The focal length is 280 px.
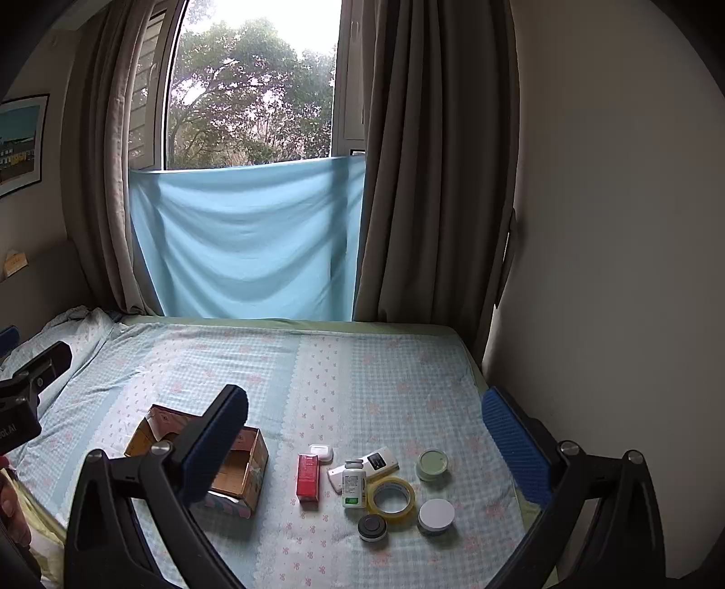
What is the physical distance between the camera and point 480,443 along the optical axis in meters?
0.590

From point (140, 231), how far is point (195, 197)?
382mm

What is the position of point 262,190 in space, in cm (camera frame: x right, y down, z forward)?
(-42.4, -50.2, 104.7)

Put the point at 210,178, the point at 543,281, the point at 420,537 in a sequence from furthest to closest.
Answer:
the point at 210,178
the point at 543,281
the point at 420,537

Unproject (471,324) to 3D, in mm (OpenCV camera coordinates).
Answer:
(445, 59, 1069)

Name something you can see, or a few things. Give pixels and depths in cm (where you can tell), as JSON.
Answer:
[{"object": "white round tin", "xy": [436, 515], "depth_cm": 39.9}, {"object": "dark round tin", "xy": [373, 528], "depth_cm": 39.0}, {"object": "wall", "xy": [612, 272]}, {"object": "green-lidded jar", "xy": [433, 465], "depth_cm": 52.0}, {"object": "white pill bottle", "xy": [354, 484], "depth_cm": 46.9}, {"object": "red carton", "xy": [308, 476], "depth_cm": 49.7}]

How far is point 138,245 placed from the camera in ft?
3.407

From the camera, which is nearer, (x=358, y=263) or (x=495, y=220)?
(x=495, y=220)

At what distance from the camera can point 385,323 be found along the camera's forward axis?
1.096 m

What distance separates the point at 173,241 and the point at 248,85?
823 millimetres

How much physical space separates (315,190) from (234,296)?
0.640 m

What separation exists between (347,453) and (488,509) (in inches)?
13.88

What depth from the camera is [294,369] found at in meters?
0.833

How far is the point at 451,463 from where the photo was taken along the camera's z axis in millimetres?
551

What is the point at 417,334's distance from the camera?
101.2 centimetres

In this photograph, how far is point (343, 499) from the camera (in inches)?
17.92

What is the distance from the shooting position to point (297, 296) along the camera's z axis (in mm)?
1275

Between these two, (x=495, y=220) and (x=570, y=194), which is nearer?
(x=570, y=194)
